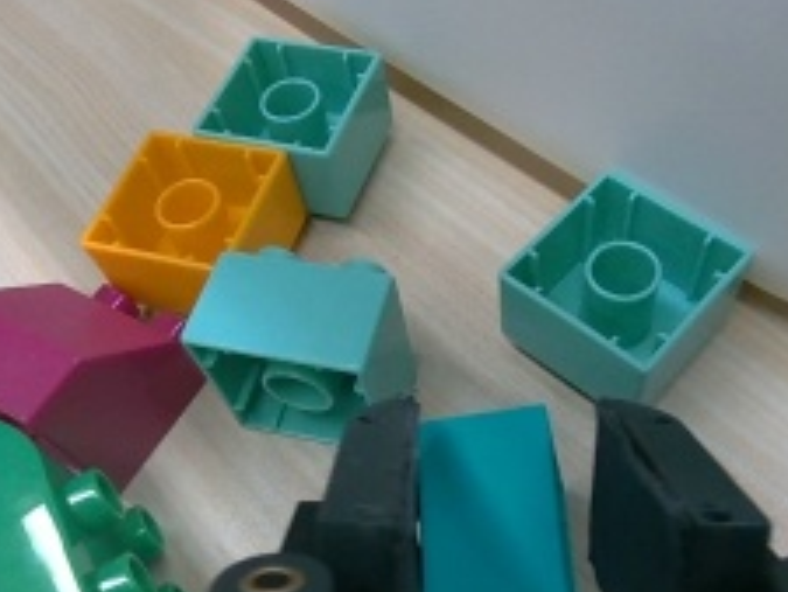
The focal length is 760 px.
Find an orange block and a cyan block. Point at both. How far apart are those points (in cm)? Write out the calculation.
Orange block: pixel (208, 194), depth ≈ 15.3 cm
Cyan block: pixel (618, 285), depth ≈ 14.0 cm
Gap across the image ≈ 8.2 cm
Depth gap = 15.3 - 14.0 = 1.3 cm
Distance = √(gap across the image² + depth gap²) = √(8.2² + 1.3²) = 8.3 cm
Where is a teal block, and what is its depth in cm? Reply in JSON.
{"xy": [495, 527], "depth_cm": 9.2}
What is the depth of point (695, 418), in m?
0.141
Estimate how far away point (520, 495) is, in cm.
9.3
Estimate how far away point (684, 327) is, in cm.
12.3
